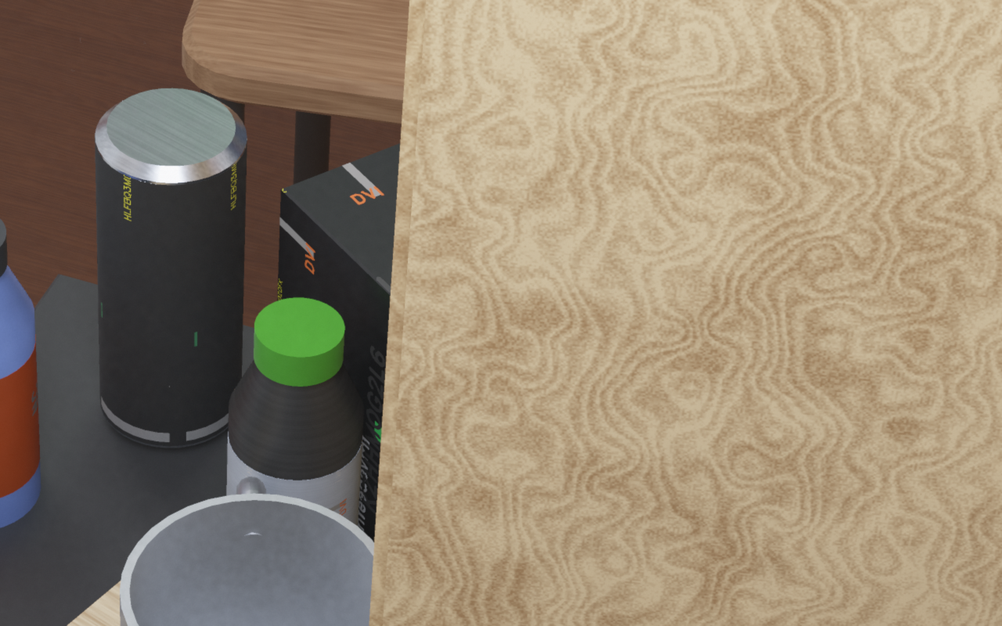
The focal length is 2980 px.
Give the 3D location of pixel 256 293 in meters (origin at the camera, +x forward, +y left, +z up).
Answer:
(2.381, 0.195, 0.016)

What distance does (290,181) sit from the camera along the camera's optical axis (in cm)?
249.2

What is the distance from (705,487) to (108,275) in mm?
429

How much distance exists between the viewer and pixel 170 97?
1.06 m

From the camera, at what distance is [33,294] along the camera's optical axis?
2359mm

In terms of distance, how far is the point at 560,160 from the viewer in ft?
2.05

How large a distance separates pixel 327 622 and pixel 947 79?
1.422 ft

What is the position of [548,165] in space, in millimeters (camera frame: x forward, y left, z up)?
(627, -10, 31)

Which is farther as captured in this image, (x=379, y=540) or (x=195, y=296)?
(x=195, y=296)

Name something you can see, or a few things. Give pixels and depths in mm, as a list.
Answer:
- can (170, 264): 1050 mm

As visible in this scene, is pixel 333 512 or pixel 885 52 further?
pixel 333 512

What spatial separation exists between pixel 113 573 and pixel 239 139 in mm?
162

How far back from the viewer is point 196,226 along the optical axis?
1.04 meters

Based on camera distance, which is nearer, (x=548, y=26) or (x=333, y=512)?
(x=548, y=26)

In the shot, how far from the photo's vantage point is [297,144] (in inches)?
93.08

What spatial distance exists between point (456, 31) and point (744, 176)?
6.9 centimetres

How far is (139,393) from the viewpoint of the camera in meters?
1.09

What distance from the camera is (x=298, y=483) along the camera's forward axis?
1005mm
